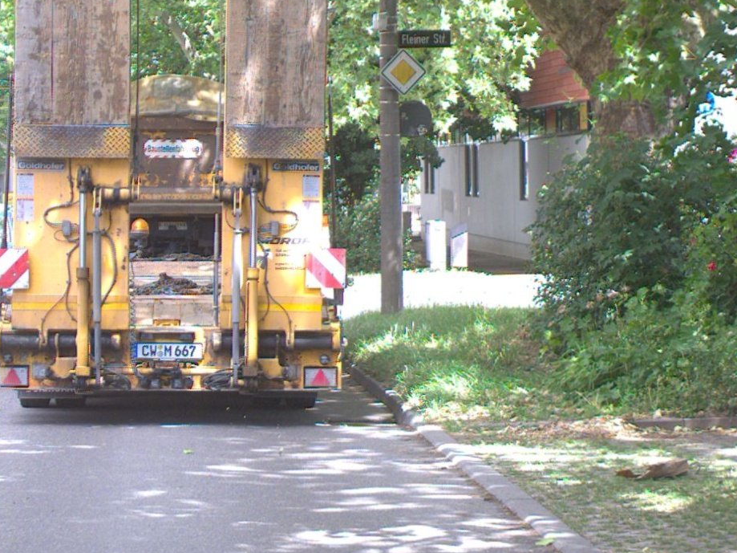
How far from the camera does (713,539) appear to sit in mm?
13124

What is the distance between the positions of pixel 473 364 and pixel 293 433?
2.44 meters

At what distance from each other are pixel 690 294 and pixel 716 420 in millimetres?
4198

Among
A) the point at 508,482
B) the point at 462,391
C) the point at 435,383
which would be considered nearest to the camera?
the point at 508,482

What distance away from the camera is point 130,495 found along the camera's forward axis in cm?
1547

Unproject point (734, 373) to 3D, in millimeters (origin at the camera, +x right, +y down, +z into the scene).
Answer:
(2485, 654, 18809)

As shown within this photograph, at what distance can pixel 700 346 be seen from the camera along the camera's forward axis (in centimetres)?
1951

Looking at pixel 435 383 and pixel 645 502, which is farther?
pixel 435 383

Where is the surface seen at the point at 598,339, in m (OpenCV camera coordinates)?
(1.90, 0.52, 22.89)

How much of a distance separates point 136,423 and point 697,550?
8.67 metres

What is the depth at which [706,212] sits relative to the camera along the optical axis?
23.1 metres

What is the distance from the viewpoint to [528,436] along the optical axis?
1888 centimetres

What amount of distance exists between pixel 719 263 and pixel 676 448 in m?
2.22

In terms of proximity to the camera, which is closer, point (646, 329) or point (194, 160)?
point (646, 329)

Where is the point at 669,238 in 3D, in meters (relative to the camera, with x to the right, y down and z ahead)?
(2.44, -0.31, 22.55)

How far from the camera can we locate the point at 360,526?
14.0 m

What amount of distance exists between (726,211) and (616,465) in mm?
6656

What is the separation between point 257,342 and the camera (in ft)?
63.7

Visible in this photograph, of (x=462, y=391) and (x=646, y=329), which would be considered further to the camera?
(x=646, y=329)

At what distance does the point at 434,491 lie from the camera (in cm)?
1580

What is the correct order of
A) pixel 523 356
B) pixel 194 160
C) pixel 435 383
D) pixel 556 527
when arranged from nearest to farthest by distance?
pixel 556 527 < pixel 435 383 < pixel 523 356 < pixel 194 160

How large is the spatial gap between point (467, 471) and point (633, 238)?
20.7ft

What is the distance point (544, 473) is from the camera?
16.5 meters
